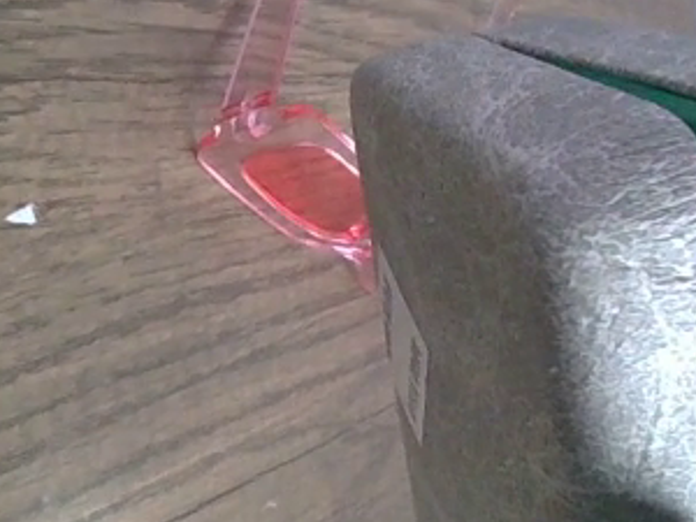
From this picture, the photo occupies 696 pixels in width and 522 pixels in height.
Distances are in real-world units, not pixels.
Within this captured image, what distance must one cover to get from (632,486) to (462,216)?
0.033 meters

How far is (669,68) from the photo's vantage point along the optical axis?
98 mm

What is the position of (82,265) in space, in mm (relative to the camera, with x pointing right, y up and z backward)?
(-69, -1, -235)

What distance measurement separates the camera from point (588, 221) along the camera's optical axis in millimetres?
80

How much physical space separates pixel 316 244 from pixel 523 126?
21.8cm

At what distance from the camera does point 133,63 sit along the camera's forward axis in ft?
0.816

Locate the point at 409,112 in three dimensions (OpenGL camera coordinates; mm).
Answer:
(8, 18, -113)

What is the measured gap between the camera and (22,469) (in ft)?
0.720

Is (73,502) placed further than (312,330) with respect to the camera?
No

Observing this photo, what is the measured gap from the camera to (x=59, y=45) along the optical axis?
0.752 feet

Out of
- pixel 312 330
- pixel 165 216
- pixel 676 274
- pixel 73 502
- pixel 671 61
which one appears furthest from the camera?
pixel 312 330

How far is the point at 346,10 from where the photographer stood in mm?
327

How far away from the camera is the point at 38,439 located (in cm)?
22.4

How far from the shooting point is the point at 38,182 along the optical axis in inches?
8.84

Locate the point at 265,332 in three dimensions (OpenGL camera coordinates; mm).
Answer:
(-27, -23, -292)

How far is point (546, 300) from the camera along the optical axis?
0.084 metres

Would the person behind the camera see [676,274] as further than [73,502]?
No

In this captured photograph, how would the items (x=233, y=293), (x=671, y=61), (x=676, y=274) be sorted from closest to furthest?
(x=676, y=274) < (x=671, y=61) < (x=233, y=293)

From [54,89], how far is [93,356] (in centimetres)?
7.0

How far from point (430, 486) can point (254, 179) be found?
0.492ft

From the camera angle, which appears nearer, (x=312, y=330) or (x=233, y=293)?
(x=233, y=293)

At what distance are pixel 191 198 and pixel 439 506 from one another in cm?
14.9

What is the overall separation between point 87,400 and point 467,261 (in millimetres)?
161
